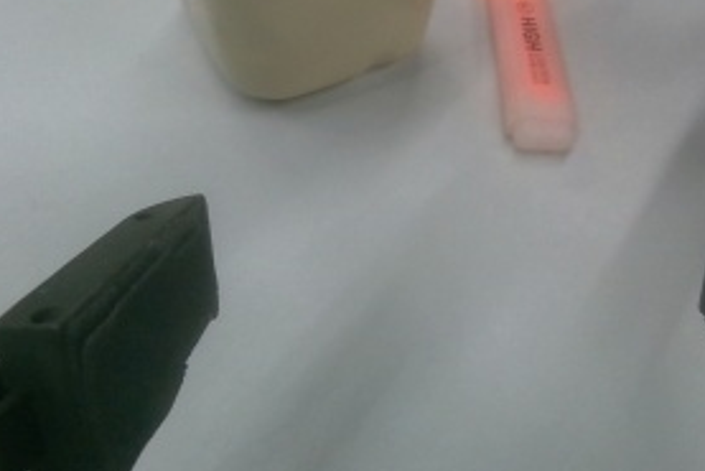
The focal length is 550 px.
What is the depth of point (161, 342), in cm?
7.4
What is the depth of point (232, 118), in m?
0.195
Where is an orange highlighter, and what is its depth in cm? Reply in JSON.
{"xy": [538, 100], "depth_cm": 19.7}
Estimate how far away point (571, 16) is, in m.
0.245
